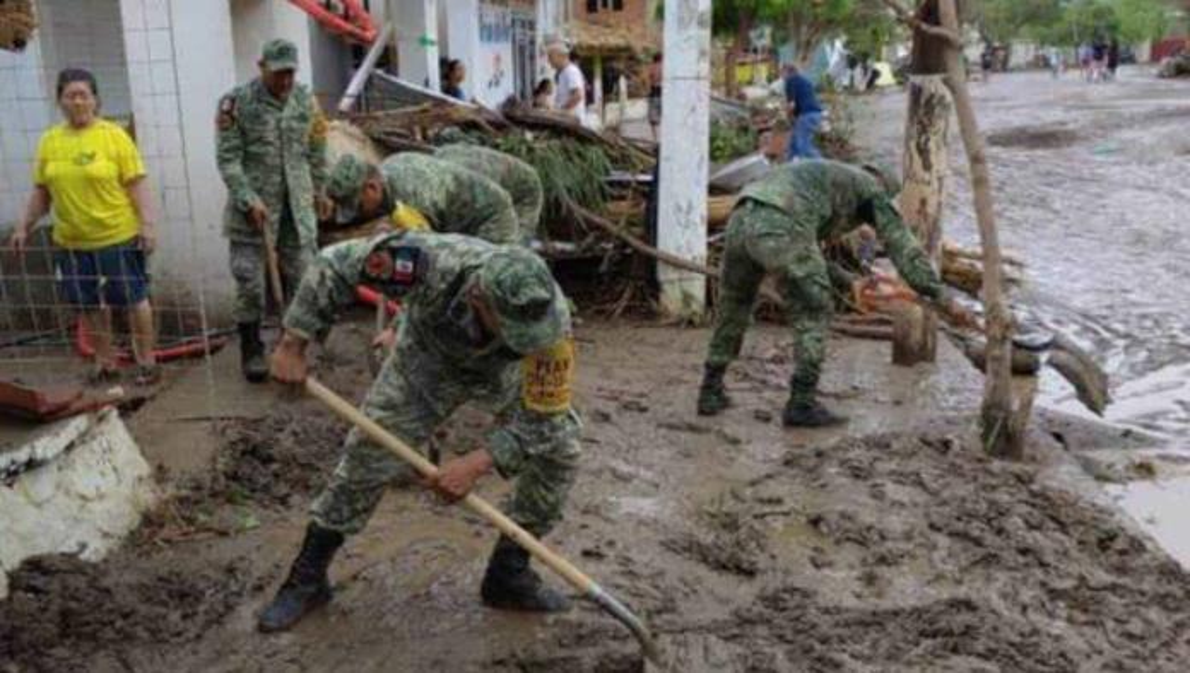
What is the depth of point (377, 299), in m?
5.73
